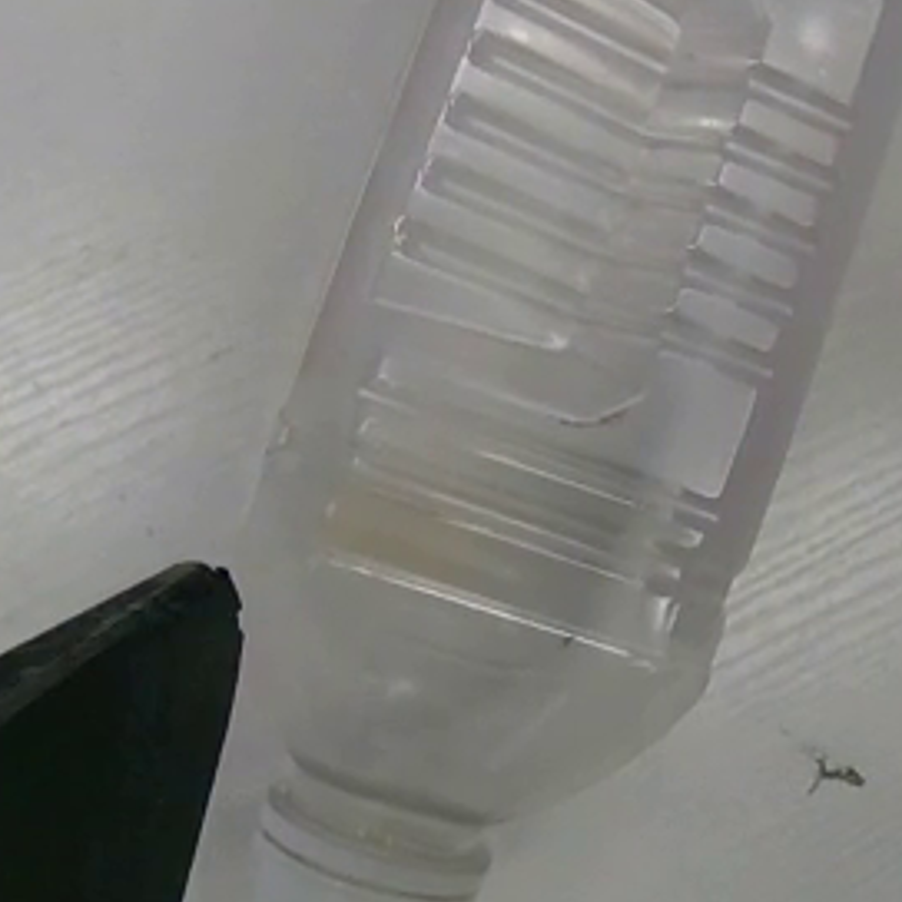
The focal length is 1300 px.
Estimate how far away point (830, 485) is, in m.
0.292
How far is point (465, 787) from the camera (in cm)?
20.5
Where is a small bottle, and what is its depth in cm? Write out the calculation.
Location: (548, 396)
Edge pixels: (355, 222), (809, 381)
Apparent span = sqrt((809 - 355)^2 + (381 - 222)^2) = 481 px
Real span ≈ 7.6 cm
Depth = focal length * real span / apparent span = 1300 * 7.6 / 481 = 20.5 cm
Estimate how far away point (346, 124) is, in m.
0.263
